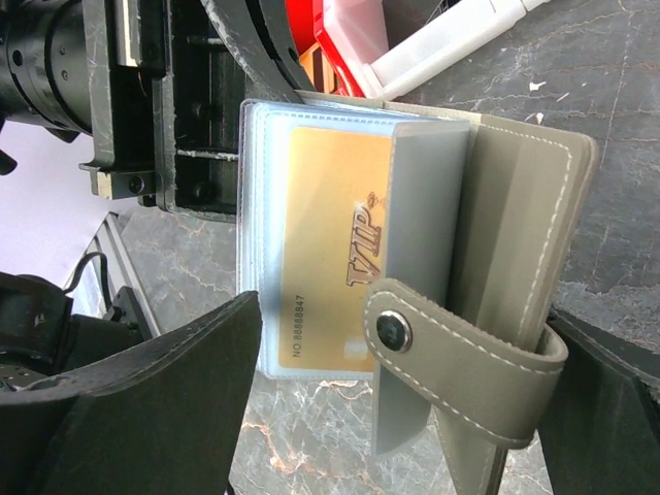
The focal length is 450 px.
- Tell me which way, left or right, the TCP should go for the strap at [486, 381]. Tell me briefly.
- The strap at [486, 381]? right.
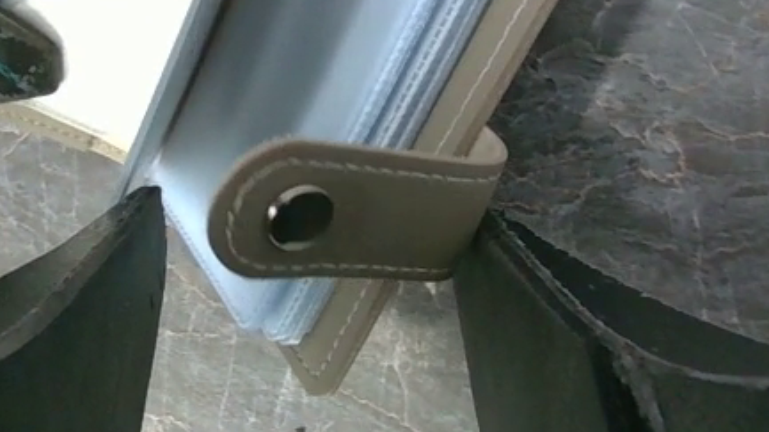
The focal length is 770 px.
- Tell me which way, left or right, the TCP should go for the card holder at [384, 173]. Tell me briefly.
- The card holder at [384, 173]? right.
